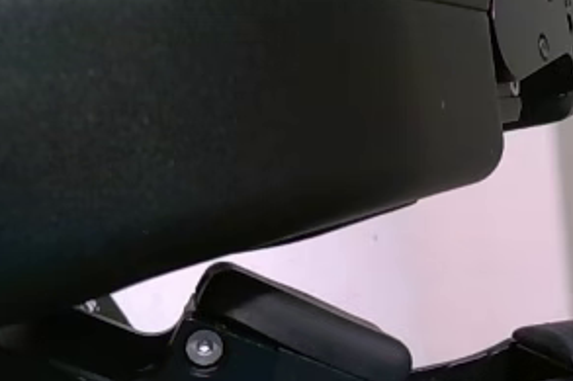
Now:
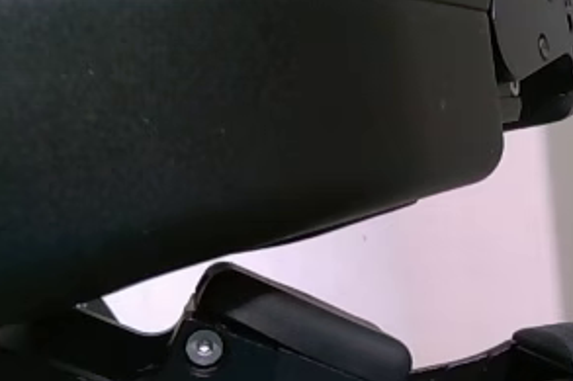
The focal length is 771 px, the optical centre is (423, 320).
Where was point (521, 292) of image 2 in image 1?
[533, 288]
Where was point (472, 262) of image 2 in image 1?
[482, 261]
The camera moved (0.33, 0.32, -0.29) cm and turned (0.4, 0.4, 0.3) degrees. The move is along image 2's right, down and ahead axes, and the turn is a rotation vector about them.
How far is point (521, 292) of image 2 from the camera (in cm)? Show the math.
Same point in image 1: (533, 288)
Lens distortion: small
Corrected for the turn = (533, 288) rotated by (-0.4, -0.4, -0.3) degrees = (527, 293)
Disparity in x = 527 − 521 = 6 px, too small to triangulate
Depth by eye ≈ 61.0 cm
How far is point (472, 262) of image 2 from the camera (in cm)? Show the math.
Same point in image 1: (482, 261)
Lens distortion: small
Corrected for the turn = (482, 261) rotated by (-0.4, -0.4, -0.3) degrees = (476, 266)
Disparity in x = 476 − 472 = 4 px, too small to triangulate
Depth by eye ≈ 60.5 cm
